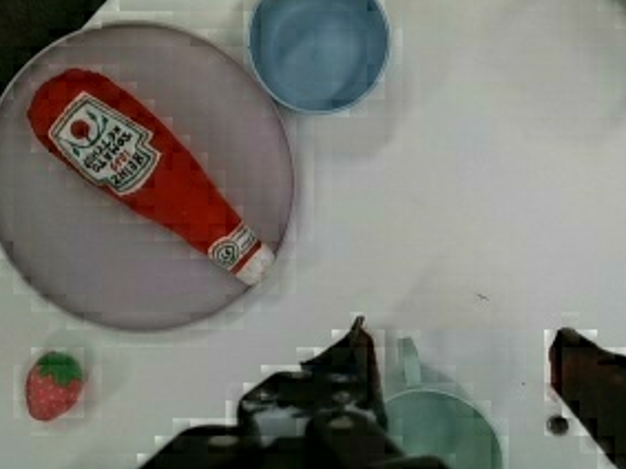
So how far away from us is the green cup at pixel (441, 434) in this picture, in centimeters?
About 55.2 cm.
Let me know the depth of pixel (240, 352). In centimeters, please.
The camera is 58.4 cm from pixel (240, 352).
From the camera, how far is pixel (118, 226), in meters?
Roughly 0.569 m.
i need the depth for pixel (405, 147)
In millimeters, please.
I'd estimate 577 mm.
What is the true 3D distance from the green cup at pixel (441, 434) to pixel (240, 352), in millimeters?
My estimate is 179 mm.
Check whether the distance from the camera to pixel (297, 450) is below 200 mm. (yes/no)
Yes
